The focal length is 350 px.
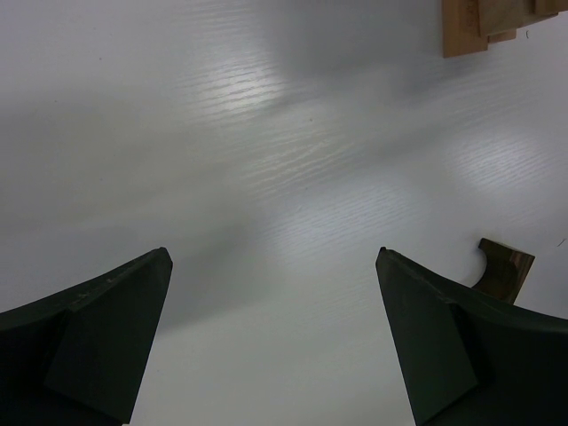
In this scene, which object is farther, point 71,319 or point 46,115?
point 46,115

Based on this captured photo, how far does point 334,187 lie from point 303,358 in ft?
0.443

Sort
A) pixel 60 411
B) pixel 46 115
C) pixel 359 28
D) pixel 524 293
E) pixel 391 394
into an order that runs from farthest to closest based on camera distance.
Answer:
pixel 524 293, pixel 391 394, pixel 359 28, pixel 46 115, pixel 60 411

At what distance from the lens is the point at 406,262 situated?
122 millimetres

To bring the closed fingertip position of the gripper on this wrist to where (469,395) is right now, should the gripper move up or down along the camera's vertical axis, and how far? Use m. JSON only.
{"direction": "down", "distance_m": 0.022}

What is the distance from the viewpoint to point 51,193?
0.602ft

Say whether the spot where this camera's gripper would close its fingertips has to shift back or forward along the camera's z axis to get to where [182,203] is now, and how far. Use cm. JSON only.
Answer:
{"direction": "forward", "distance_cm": 5.8}

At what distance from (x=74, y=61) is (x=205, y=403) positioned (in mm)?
233

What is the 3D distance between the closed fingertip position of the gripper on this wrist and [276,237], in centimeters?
8.4

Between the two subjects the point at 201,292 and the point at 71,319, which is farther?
the point at 201,292

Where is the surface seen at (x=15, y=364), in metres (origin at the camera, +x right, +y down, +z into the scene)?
(-0.052, 0.029, 0.066)

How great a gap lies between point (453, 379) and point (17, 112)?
0.214 metres

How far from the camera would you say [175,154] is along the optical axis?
19.9 cm

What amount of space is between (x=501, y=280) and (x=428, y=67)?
186 millimetres

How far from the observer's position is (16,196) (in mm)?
179

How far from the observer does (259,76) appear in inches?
7.96

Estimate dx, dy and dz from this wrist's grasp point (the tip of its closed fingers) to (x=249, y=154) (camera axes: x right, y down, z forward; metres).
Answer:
(-0.016, -0.054, 0.063)

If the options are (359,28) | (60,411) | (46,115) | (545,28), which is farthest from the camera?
(545,28)

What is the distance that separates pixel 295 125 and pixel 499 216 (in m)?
0.202

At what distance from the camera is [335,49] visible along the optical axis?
0.212 meters

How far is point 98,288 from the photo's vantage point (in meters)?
0.098

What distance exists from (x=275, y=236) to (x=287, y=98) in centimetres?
8.9

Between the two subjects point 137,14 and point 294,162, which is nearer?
point 137,14

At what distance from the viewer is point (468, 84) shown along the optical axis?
0.820 feet

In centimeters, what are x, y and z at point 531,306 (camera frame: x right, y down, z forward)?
(24.4, 9.3, 34.5)

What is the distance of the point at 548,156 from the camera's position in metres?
0.295

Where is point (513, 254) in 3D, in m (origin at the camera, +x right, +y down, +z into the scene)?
(0.179, 0.032, 0.273)
